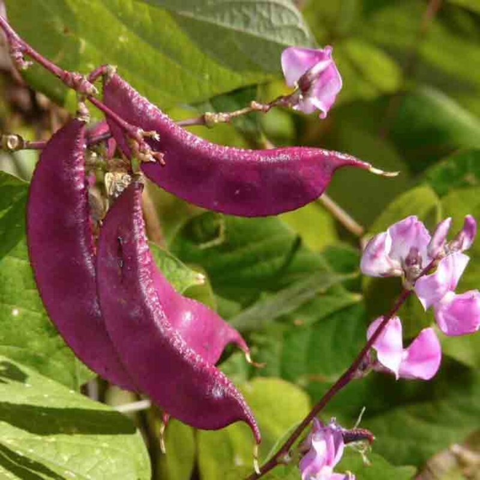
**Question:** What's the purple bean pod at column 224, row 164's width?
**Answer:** 1.9 centimetres

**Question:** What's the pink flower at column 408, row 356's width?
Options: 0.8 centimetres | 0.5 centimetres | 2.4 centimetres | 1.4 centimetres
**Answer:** 2.4 centimetres

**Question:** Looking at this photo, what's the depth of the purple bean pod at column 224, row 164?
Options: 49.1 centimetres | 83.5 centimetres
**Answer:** 49.1 centimetres

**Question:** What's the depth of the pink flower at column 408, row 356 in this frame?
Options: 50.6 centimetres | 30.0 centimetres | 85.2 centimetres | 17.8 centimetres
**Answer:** 50.6 centimetres

